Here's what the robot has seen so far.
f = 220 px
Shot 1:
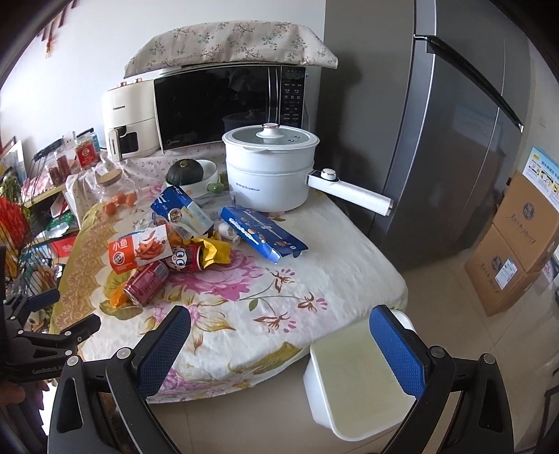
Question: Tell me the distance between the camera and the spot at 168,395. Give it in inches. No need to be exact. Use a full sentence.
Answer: The spot at 168,395 appears at a camera distance of 11 in.

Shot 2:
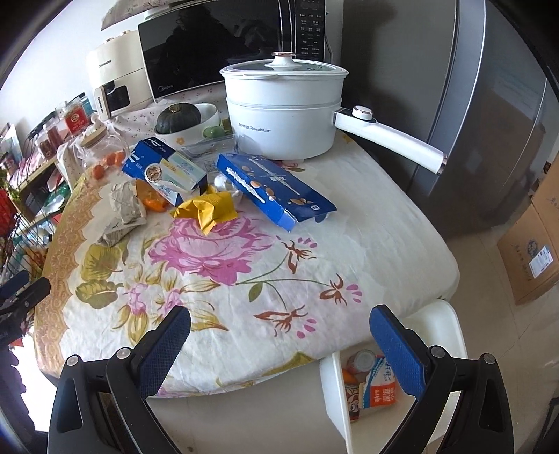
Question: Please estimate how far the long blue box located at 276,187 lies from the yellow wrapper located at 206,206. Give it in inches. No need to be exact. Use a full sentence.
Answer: The estimated distance from the yellow wrapper located at 206,206 to the long blue box located at 276,187 is 4 in.

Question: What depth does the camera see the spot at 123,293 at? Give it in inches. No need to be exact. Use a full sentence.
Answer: The photo places the spot at 123,293 at a depth of 9 in.

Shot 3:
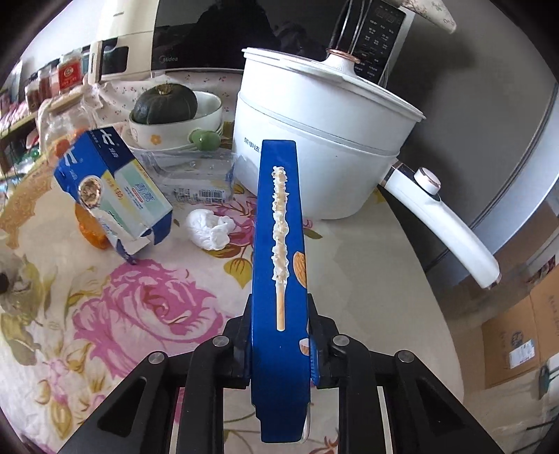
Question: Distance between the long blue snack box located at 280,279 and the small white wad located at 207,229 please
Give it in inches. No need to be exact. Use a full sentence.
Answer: Taking depth into account, the long blue snack box located at 280,279 and the small white wad located at 207,229 are 4 in apart.

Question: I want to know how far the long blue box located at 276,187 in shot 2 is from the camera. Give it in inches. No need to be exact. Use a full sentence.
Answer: The range from the camera to the long blue box located at 276,187 in shot 2 is 11 in.

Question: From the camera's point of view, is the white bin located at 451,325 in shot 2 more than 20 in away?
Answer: no

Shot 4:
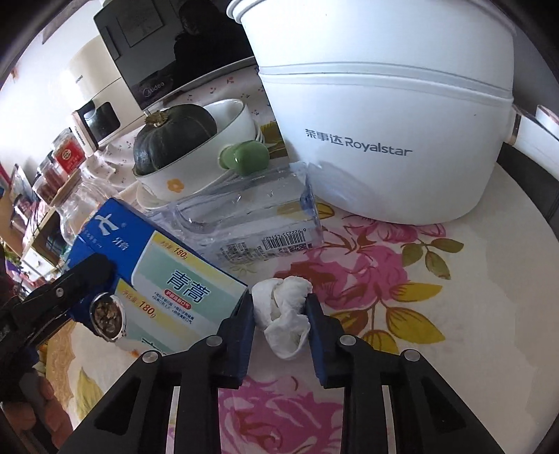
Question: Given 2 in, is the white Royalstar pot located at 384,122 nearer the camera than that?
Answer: no

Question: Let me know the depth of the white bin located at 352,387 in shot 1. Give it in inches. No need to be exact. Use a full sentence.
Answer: Along the camera's viewing axis, the white bin located at 352,387 in shot 1 is 11 in out.

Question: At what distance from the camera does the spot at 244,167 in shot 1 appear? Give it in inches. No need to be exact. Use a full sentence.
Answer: The spot at 244,167 in shot 1 is at a depth of 17 in.

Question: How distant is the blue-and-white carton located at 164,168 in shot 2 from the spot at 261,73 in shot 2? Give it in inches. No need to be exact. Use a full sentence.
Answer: As the crow flies, the spot at 261,73 in shot 2 to the blue-and-white carton located at 164,168 in shot 2 is 8 in.

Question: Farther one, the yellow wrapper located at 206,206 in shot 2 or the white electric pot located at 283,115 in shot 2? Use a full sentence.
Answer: Measured from the camera, the farther of the yellow wrapper located at 206,206 in shot 2 and the white electric pot located at 283,115 in shot 2 is the white electric pot.

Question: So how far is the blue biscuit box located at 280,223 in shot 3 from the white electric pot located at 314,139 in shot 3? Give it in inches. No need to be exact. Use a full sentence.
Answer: The Euclidean distance from the blue biscuit box located at 280,223 in shot 3 to the white electric pot located at 314,139 in shot 3 measures 4 in.

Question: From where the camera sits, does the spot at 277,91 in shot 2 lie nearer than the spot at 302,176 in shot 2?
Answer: yes

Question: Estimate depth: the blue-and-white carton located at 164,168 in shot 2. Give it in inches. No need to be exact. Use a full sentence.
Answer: The estimated depth of the blue-and-white carton located at 164,168 in shot 2 from the camera is 11 in.

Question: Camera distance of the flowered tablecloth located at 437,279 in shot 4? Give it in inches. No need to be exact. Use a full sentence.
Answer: The distance between the lens and the flowered tablecloth located at 437,279 in shot 4 is 5 in.

